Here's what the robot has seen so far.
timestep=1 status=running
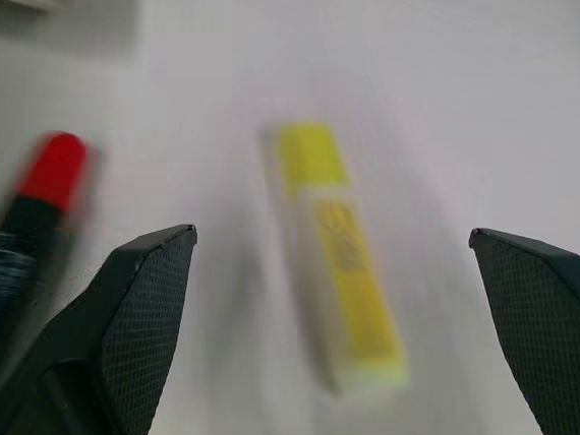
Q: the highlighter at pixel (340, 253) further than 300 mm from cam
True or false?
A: false
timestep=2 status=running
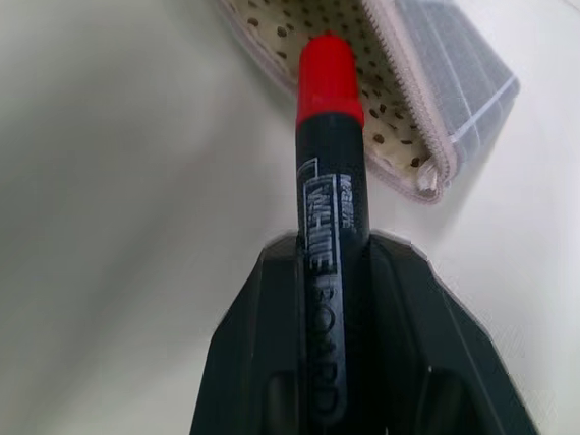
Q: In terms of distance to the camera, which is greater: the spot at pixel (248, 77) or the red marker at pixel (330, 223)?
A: Ranking the spot at pixel (248, 77) and the red marker at pixel (330, 223) by depth, the farther comes out as the spot at pixel (248, 77).
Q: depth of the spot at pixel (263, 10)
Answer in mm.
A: Looking through the camera, the spot at pixel (263, 10) is about 154 mm away.
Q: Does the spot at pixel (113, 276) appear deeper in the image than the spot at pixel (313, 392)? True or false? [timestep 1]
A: false
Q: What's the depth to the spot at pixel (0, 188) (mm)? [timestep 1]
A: The spot at pixel (0, 188) lies at roughly 146 mm from the camera.
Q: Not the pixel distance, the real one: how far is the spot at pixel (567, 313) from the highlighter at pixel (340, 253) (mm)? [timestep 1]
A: Straight-line distance, the spot at pixel (567, 313) to the highlighter at pixel (340, 253): 94 mm.
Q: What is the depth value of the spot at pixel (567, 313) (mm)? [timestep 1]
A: The picture puts the spot at pixel (567, 313) at a depth of 67 mm.
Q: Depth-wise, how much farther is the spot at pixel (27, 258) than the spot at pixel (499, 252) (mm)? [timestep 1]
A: The depth of the spot at pixel (27, 258) exceeds that of the spot at pixel (499, 252) by 35 mm.
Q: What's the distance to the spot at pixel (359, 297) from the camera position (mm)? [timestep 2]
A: Measured from the camera, the spot at pixel (359, 297) is 76 mm away.
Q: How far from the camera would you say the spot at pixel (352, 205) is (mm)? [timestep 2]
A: The distance from the camera to the spot at pixel (352, 205) is 86 mm.
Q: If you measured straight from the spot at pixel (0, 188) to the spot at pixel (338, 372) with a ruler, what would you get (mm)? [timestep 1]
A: Measured point to point, the spot at pixel (0, 188) and the spot at pixel (338, 372) are 138 mm apart.
